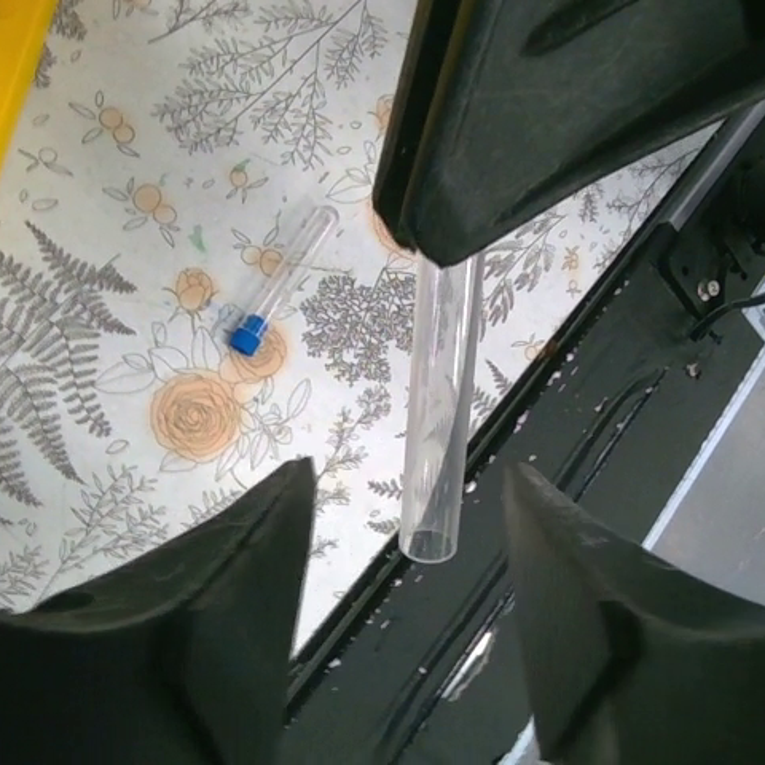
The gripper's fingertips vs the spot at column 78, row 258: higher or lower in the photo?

Lower.

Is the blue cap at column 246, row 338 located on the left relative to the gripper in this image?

Yes.

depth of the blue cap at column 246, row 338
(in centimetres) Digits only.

31.0

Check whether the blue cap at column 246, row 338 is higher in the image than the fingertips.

Yes.

